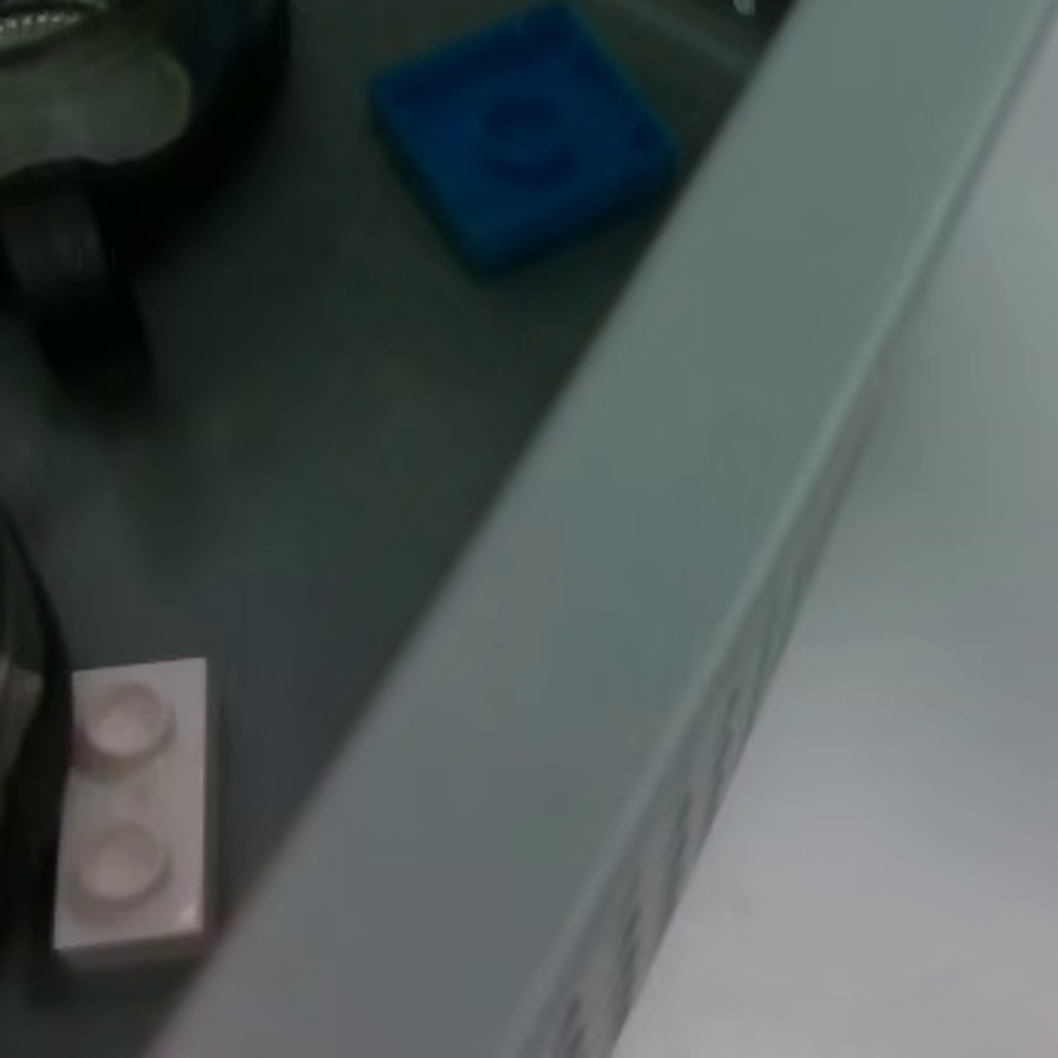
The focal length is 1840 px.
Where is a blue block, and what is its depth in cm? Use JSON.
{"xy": [522, 131], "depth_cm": 25.8}
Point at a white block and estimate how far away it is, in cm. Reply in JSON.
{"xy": [134, 844], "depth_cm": 20.2}
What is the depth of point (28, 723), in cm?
19.3
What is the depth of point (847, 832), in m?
0.22
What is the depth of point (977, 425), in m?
0.25
